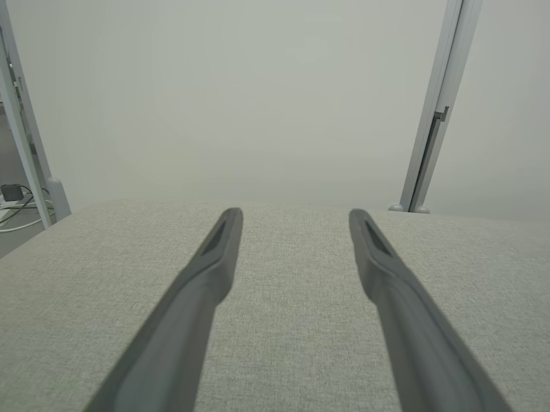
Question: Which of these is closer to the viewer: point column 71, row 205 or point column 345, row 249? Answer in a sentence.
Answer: Between point column 345, row 249 and point column 71, row 205, the nearer to the camera turns out to be point column 345, row 249.

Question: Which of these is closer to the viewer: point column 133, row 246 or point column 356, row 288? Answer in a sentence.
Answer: Between point column 356, row 288 and point column 133, row 246, the nearer to the camera turns out to be point column 356, row 288.

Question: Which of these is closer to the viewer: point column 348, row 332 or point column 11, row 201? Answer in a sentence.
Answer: Between point column 11, row 201 and point column 348, row 332, the nearer to the camera turns out to be point column 348, row 332.

